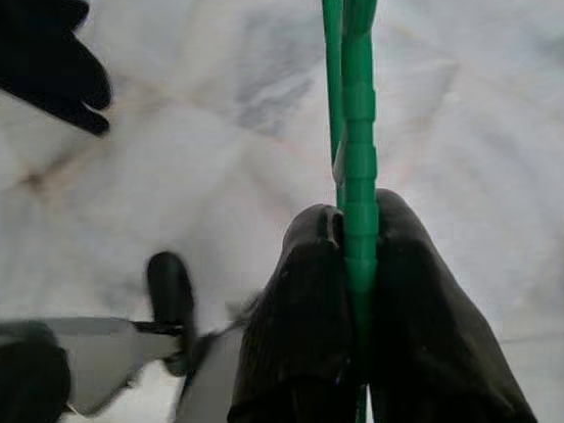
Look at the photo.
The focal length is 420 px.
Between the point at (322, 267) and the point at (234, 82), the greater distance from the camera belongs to the point at (234, 82).
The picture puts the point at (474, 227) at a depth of 664 mm.
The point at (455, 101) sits 675 mm from the camera.
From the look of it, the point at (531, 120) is 671 mm from the camera.
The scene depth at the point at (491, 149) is 670 mm.
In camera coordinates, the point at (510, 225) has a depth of 663 mm.
